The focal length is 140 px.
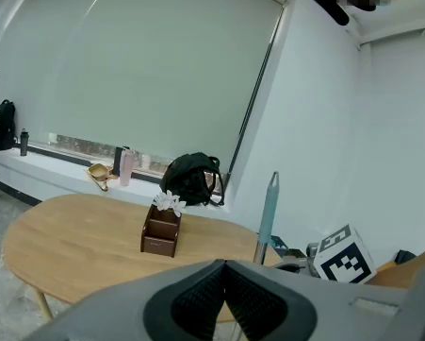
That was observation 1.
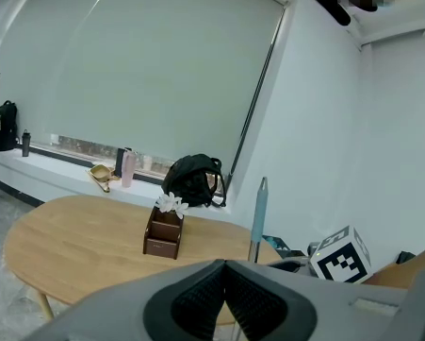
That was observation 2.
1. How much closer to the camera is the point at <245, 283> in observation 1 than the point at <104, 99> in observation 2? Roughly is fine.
34 in
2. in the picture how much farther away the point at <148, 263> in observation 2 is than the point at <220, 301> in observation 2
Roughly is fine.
Approximately 10 in
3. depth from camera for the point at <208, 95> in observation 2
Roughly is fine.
Approximately 42 in
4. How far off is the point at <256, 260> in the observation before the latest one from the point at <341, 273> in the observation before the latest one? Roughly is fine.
Approximately 5 in
